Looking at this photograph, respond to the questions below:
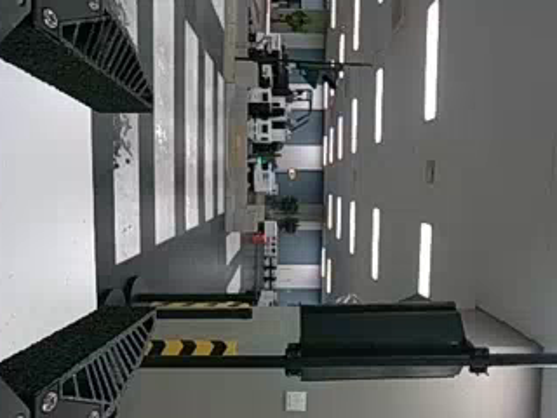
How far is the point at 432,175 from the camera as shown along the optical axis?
161.32 inches

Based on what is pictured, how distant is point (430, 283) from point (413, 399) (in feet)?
6.525

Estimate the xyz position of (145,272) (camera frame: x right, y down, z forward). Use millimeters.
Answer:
(-1042, 499, 3007)

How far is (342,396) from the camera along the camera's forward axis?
2352 millimetres

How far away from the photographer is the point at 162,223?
3.393 meters

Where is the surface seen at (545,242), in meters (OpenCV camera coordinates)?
(1.657, 0.211, 2.265)

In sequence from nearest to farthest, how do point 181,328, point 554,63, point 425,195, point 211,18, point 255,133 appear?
1. point 554,63
2. point 181,328
3. point 425,195
4. point 211,18
5. point 255,133

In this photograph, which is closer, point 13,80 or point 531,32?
point 13,80

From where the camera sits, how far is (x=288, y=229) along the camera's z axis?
1396.1 centimetres

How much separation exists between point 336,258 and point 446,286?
24.772ft

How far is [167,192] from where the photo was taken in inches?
138.75

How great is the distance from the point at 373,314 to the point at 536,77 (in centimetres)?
195.5

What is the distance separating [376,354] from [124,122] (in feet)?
7.035

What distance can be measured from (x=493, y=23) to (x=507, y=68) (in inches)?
18.60

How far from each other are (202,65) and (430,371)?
437.0 centimetres

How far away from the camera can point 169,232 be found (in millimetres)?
3626

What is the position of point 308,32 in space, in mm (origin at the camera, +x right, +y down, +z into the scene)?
(1125, -6490, 13760)

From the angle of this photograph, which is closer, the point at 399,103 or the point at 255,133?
the point at 399,103

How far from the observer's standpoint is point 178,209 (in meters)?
3.871

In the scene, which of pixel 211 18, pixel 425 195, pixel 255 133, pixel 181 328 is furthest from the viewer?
pixel 255 133

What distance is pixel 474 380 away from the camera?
231.8cm

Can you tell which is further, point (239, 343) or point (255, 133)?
point (255, 133)

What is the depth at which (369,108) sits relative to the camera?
721.2cm
